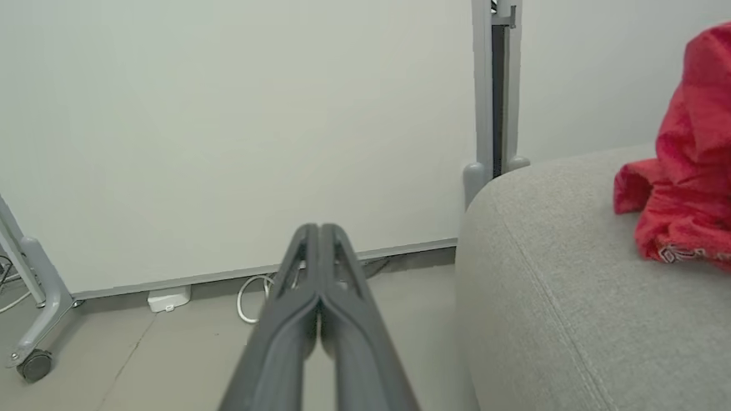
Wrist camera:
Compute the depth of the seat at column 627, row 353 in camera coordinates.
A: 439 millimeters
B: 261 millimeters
B: 261 millimeters
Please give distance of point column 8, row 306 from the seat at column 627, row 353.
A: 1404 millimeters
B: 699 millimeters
A: 1404 millimeters
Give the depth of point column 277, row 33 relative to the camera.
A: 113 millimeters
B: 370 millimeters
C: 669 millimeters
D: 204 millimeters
C: 669 millimeters
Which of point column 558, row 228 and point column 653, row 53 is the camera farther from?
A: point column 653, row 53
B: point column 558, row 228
A: point column 653, row 53
